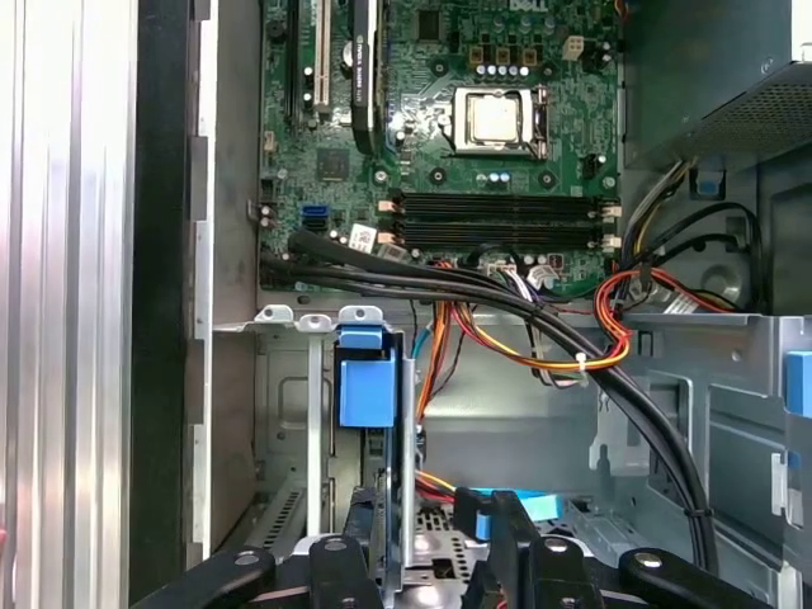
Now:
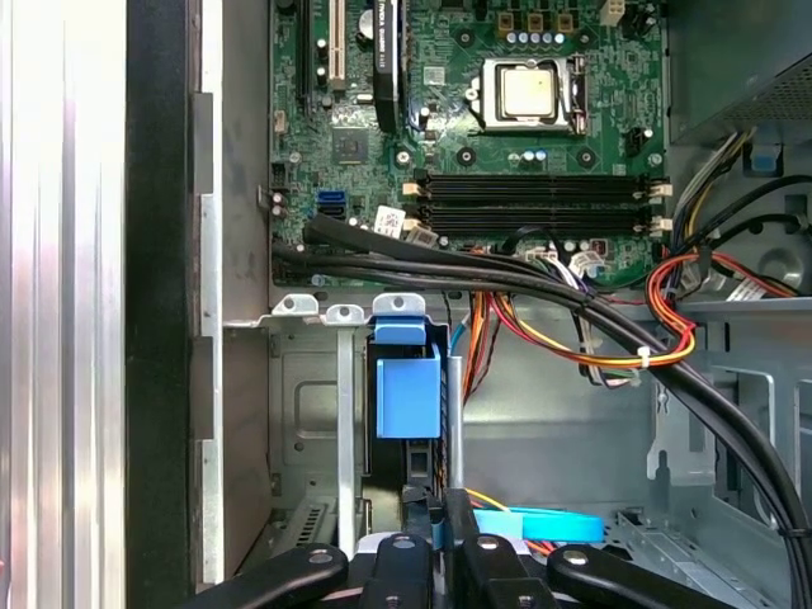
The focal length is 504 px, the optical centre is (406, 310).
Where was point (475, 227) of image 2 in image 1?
[444, 241]
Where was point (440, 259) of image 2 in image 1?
[407, 272]
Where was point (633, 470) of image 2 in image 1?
[580, 461]
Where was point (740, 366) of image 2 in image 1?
[671, 371]
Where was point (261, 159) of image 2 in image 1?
[252, 175]
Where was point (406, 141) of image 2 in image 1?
[384, 161]
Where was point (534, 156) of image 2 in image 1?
[499, 177]
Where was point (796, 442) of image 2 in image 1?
[706, 436]
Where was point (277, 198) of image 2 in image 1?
[265, 211]
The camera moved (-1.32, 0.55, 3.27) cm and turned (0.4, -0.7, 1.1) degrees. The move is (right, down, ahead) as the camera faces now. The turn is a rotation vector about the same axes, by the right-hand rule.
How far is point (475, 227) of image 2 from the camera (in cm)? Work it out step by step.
In image 1: (444, 241)
Lens distortion: small
Corrected for the turn = (444, 241) rotated by (-0.4, 0.7, -1.1) degrees = (449, 244)
Shift in x = 449 - 475 = -26 px
Pixels from centre = 449 - 406 = 43 px
Depth = (focal length * move right - pixels from centre * move ahead) / shift = (504 * (-1.32) - 43 * 3.27) / (-26) = (-665.28 - 140.61) / (-26) = -805.89 / (-26) = 31.0 cm
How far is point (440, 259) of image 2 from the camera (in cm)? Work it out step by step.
In image 1: (407, 272)
Lens distortion: small
Corrected for the turn = (407, 272) rotated by (-0.4, 0.7, -1.1) degrees = (412, 275)
Shift in x = 412 - 440 = -28 px
Pixels from centre = 412 - 406 = 6 px
Depth = (focal length * move right - pixels from centre * move ahead) / shift = (504 * (-1.32) - 6 * 3.27) / (-28) = (-665.28 - 19.62) / (-28) = -684.9 / (-28) = 24.5 cm
